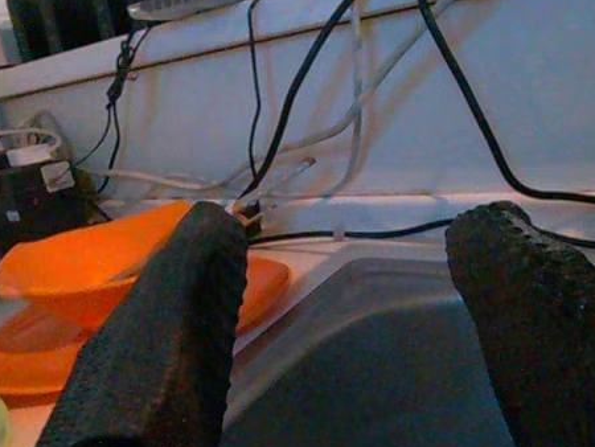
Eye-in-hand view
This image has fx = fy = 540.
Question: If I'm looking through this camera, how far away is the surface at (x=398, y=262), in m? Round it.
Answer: 0.41 m

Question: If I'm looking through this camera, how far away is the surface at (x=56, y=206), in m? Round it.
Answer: 0.65 m

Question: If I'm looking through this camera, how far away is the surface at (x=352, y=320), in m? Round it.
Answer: 0.35 m

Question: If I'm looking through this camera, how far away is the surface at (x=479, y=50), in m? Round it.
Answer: 0.39 m

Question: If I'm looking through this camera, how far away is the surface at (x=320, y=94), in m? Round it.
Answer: 0.47 m

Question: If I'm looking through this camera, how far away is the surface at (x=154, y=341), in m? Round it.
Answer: 0.06 m

